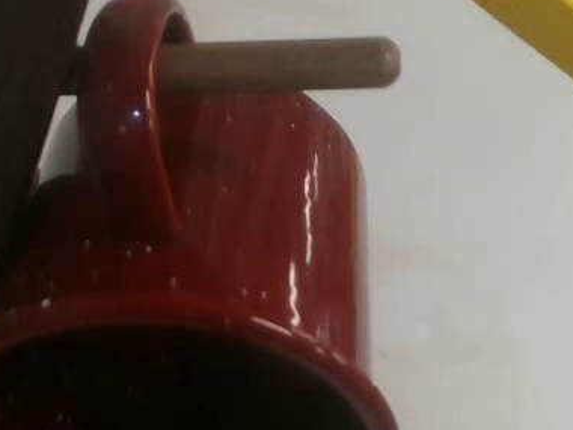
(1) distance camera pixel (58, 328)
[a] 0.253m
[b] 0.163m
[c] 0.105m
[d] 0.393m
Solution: [b]
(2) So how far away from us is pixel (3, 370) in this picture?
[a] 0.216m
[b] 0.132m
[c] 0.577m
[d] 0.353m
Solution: [a]
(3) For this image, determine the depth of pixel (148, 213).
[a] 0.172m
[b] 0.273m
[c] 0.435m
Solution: [a]
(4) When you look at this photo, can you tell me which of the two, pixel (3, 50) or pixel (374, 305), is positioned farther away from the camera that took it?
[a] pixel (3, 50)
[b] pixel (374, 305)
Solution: [b]
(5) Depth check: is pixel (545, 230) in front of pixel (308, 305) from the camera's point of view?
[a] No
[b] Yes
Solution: [a]
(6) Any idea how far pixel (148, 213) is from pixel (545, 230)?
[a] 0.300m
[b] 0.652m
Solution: [a]
